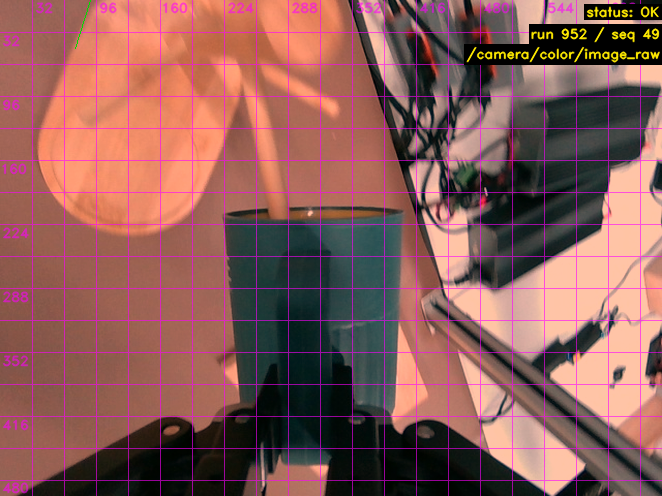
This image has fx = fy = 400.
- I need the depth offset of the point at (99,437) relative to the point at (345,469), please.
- roughly 38.8 centimeters
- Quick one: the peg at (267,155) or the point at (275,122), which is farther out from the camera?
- the point at (275,122)
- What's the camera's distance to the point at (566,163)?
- roughly 57.8 centimeters
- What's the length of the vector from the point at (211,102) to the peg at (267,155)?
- roughly 9.8 centimeters
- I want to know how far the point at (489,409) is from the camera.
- roughly 91.7 centimeters
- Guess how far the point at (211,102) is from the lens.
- roughly 37.1 centimeters
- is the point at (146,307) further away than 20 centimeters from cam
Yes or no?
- yes
